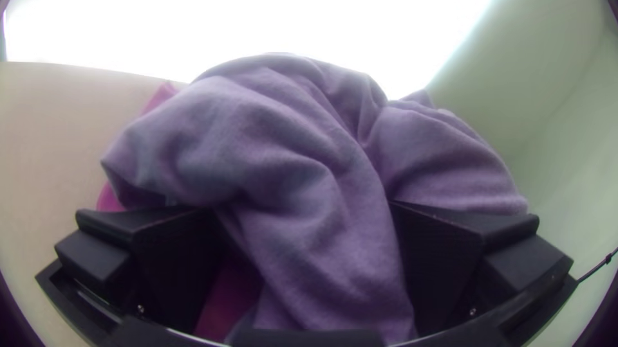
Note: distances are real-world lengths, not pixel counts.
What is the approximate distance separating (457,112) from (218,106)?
1.783ft

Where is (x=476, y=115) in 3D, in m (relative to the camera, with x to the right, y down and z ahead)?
(0.379, -0.073, 0.396)

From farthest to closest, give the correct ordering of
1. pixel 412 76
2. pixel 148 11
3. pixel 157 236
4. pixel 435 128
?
pixel 412 76, pixel 148 11, pixel 435 128, pixel 157 236

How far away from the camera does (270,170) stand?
0.068 meters

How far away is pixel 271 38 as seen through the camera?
453 millimetres

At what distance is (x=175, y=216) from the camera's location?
58 mm

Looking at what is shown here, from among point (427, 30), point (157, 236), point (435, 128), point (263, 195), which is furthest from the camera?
point (427, 30)

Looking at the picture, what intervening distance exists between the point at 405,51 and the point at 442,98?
0.503 feet

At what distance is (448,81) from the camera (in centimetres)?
46.7

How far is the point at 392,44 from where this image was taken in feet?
1.536

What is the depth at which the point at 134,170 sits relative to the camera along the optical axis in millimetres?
64

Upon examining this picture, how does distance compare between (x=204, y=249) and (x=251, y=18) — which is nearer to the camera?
(x=204, y=249)

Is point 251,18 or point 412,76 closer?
point 251,18

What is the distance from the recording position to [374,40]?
463 millimetres

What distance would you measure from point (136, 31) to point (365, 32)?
1.735 ft

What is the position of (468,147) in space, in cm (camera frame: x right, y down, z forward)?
(7.6, 0.0, 8.7)

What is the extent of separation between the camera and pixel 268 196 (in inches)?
2.73

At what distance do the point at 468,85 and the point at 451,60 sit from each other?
0.086m

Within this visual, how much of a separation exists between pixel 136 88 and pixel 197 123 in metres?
0.296

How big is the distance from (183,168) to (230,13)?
0.462m

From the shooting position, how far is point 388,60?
19.85 inches

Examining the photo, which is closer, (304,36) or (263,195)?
(263,195)

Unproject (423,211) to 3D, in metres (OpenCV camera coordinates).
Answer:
(0.039, 0.022, 0.067)
